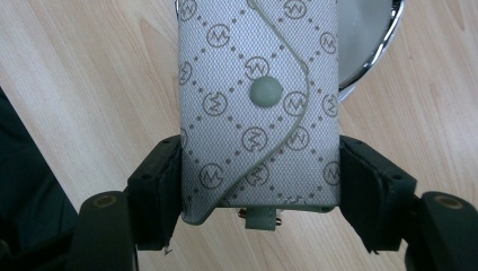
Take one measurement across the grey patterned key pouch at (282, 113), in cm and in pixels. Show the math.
Actual size ~ 4.9 cm
Opposite edges: (182, 115), (337, 113)
Apparent size = sqrt((337 - 182)**2 + (115 - 113)**2) = 155 px
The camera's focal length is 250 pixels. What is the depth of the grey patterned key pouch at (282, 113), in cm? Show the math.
Distance = focal length * actual size / apparent size = 250 * 4.9 / 155 = 7.9 cm
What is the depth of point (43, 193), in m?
0.27
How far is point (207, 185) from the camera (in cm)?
7.6
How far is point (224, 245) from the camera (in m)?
0.23
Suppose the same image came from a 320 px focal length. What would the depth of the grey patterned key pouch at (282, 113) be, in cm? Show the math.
Distance = focal length * actual size / apparent size = 320 * 4.9 / 155 = 10.1 cm
